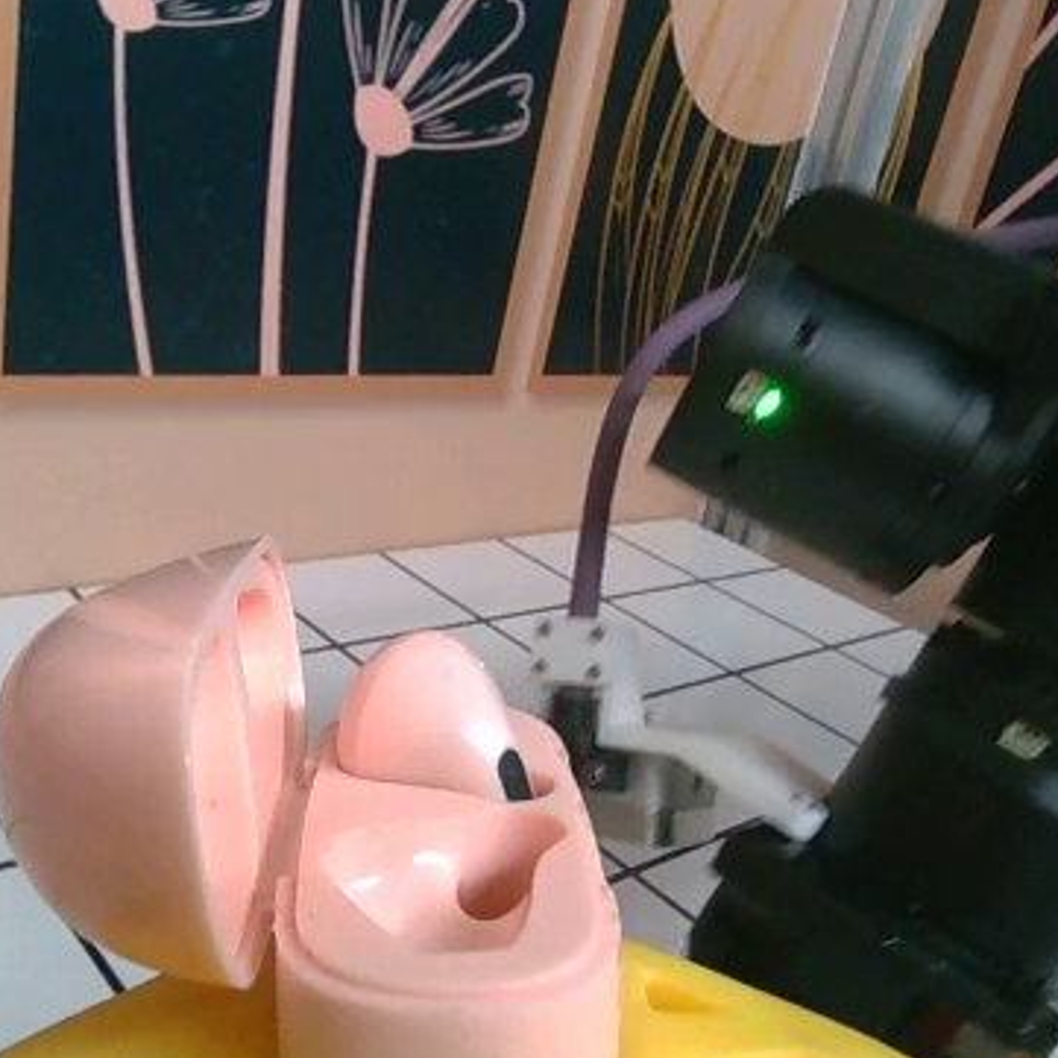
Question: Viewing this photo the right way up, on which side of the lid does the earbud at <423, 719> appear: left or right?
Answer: right

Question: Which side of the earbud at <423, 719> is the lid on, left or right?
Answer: left

